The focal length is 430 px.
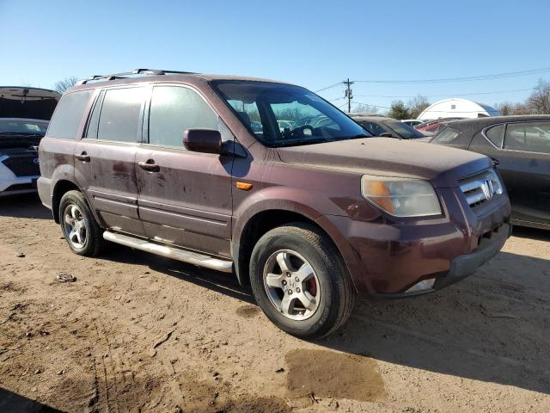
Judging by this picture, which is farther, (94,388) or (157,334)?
(157,334)

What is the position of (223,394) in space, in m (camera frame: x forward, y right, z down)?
(2.57, -0.30, 1.11)

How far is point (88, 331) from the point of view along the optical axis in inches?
131

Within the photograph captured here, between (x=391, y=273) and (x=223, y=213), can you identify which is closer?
(x=391, y=273)

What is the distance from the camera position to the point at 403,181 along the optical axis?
273 centimetres

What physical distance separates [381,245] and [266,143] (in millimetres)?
1240

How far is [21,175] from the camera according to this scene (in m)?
7.76

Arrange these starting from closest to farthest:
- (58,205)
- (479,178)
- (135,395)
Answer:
(135,395), (479,178), (58,205)

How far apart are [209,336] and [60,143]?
3209 mm

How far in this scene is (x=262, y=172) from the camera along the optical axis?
319 centimetres

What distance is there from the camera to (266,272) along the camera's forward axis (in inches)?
128

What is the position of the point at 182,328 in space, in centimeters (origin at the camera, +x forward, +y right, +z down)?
(337, -72, 95)

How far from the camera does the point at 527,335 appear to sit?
316cm

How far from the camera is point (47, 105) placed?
1028cm

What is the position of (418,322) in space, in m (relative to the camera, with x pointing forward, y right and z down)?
(3.42, 1.14, 0.91)

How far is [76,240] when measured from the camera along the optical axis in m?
5.18

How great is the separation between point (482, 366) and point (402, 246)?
3.27 feet

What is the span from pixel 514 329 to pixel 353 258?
4.93ft

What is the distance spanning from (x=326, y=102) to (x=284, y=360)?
275 cm

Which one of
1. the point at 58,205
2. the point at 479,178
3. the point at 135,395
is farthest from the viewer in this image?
the point at 58,205

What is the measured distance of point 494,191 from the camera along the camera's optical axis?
11.2 feet

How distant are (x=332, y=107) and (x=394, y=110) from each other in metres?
53.3

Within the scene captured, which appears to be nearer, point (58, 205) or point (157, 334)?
point (157, 334)
